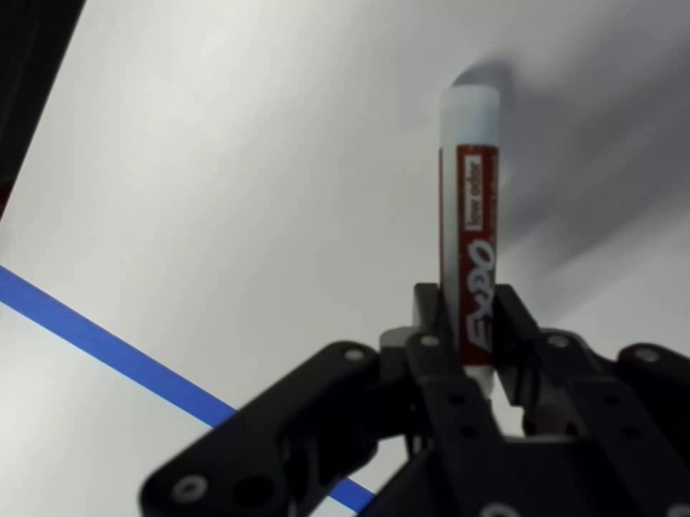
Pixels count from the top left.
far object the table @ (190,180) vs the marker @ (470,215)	table
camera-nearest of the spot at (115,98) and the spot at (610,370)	spot at (610,370)
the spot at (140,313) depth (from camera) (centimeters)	25.4
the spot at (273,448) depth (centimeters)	9.1
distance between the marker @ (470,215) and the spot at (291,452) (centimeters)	8.4
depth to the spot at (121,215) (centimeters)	22.1
